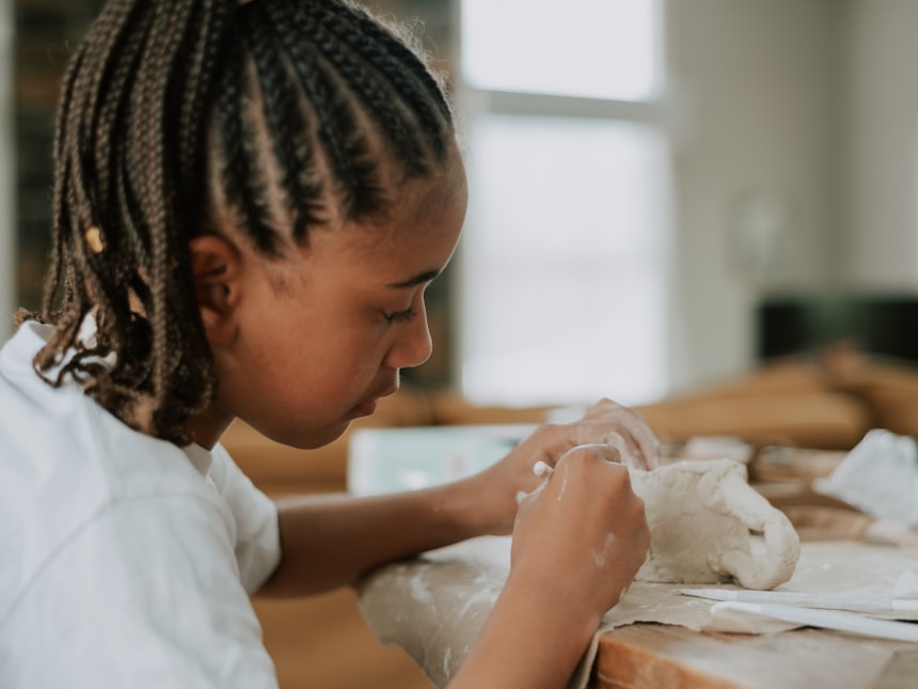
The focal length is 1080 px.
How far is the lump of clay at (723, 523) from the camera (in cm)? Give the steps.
Opposite edges: (649, 532), (797, 532)
True size ≈ 10.1 cm
Size in the image = 797 - 649 = 148 px
Depth = focal length · true size / size in the image = 1080 · 10.1 / 148 = 73.7 cm
